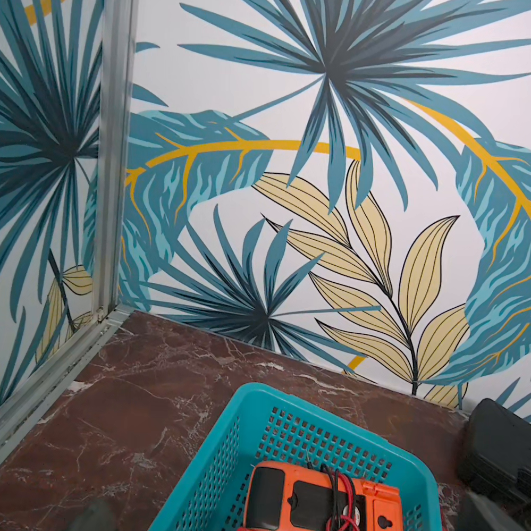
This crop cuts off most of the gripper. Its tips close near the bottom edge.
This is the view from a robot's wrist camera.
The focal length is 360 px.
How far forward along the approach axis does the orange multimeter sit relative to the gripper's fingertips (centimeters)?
The fingertips would draw even with the orange multimeter after a forward move of 18cm.

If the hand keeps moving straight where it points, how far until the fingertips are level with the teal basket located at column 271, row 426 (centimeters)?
The along-axis distance from the fingertips to the teal basket works out to 30cm.

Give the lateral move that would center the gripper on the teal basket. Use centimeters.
To line the gripper up with the teal basket, it needs to move 2cm left.

